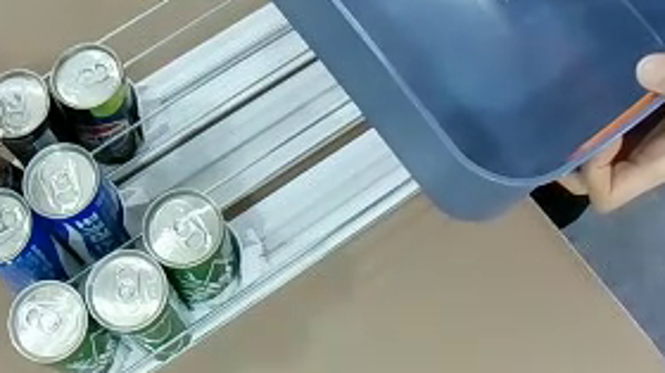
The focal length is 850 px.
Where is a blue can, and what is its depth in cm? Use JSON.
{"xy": [67, 188], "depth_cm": 54.3}
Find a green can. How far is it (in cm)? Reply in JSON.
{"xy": [53, 326], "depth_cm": 51.1}
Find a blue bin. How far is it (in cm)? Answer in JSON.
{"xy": [495, 77], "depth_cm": 49.7}
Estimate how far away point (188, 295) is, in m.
0.592
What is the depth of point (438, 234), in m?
0.672
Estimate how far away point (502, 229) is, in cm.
67.2
